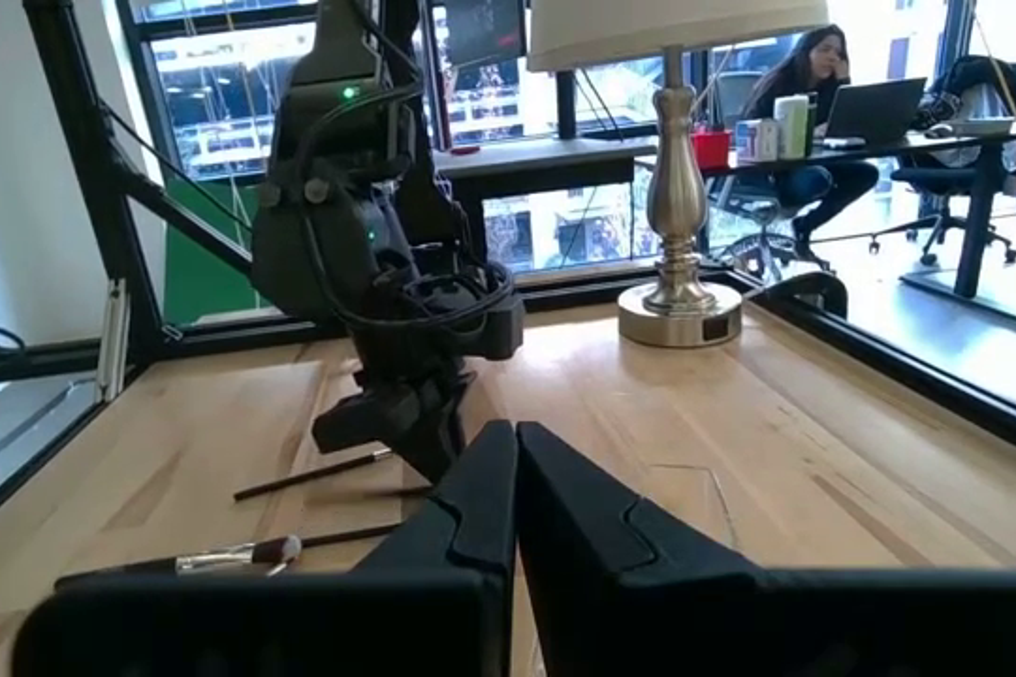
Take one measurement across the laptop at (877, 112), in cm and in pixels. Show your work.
True span ≈ 34.4 cm
Opposite edges: (830, 118), (914, 109)
Span in the image = √((914 - 830)² + (118 - 109)²) = 84 px
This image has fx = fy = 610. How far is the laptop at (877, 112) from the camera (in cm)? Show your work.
Distance = focal length · true span / span in the image = 610 · 34.4 / 84 = 249.8 cm
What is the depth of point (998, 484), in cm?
36.9
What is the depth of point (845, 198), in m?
3.198
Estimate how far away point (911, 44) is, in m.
3.506
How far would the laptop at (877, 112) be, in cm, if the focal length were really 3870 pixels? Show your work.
Distance = focal length · true span / span in the image = 3870 · 34.4 / 84 = 1584.9 cm
